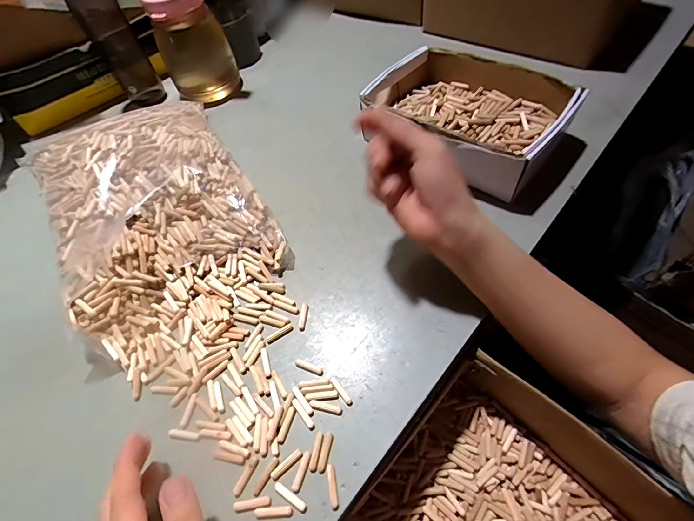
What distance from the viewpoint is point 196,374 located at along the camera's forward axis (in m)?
0.346

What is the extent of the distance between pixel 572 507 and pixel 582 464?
0.149 ft

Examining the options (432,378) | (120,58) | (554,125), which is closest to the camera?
(432,378)

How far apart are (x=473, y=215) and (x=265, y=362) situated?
240 mm

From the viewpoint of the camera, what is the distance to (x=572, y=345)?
0.322 metres

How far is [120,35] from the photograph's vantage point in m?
0.582

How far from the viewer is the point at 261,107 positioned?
631 millimetres

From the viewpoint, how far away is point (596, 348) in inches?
12.61

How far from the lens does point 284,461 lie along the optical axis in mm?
298

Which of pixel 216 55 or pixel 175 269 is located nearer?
pixel 175 269

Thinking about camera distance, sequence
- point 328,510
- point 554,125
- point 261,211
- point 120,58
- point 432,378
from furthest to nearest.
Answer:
1. point 120,58
2. point 554,125
3. point 261,211
4. point 432,378
5. point 328,510

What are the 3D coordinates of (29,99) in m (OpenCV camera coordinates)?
(-0.552, -0.279, 0.610)

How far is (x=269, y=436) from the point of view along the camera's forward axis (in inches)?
12.11

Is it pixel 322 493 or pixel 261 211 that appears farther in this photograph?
pixel 261 211

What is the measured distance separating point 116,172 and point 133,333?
0.197 metres

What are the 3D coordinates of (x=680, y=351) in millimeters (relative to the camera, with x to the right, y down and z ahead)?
(716, 195, 754)

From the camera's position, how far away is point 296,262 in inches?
16.48

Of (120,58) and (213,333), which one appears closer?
(213,333)

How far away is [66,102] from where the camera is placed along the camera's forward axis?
64.3cm

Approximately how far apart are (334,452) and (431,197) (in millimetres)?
235

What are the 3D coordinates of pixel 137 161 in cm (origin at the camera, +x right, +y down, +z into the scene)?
(-25.7, -12.2, 43.0)

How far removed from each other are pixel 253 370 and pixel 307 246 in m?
0.158

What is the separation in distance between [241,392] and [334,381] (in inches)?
3.49
